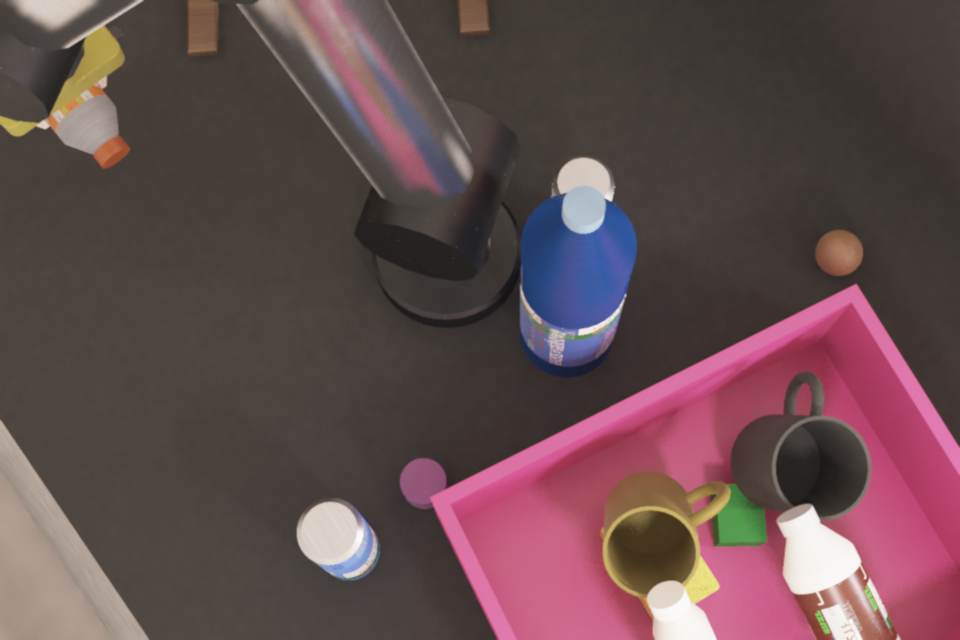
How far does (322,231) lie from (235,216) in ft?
0.286

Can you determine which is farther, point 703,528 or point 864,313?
point 703,528

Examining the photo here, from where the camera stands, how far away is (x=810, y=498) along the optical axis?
107.0 cm

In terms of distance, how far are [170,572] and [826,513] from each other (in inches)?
22.46

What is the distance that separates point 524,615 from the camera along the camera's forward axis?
42.98 inches

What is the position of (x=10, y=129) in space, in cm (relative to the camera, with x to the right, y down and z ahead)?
(-37.5, -15.2, 99.7)

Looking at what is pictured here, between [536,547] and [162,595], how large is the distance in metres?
0.335

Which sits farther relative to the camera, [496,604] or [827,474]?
[827,474]

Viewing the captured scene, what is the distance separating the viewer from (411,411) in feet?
3.778

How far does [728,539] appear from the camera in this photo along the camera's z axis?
1.074 metres

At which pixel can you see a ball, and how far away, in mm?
(839, 252), 1143 mm

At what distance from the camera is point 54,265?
3.948 feet

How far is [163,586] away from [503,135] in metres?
0.500

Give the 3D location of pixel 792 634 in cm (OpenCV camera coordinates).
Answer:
(27.1, 27.3, 108.1)

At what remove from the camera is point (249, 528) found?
1123 millimetres

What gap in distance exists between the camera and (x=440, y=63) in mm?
1257

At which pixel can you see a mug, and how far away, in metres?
(804, 460), 1.086 metres

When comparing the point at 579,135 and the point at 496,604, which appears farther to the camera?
the point at 579,135

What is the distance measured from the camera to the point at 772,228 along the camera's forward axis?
47.06 inches
